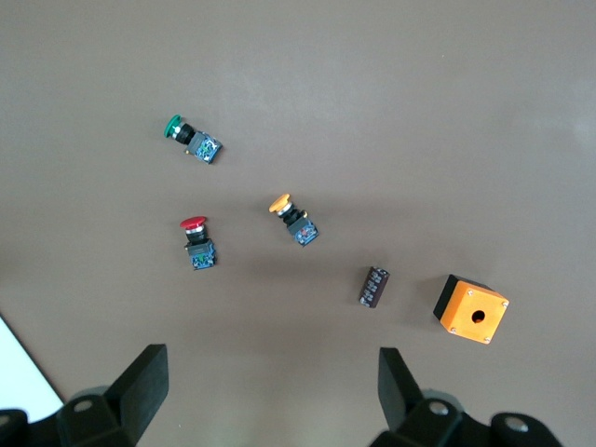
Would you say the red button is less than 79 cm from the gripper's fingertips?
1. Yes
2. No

1

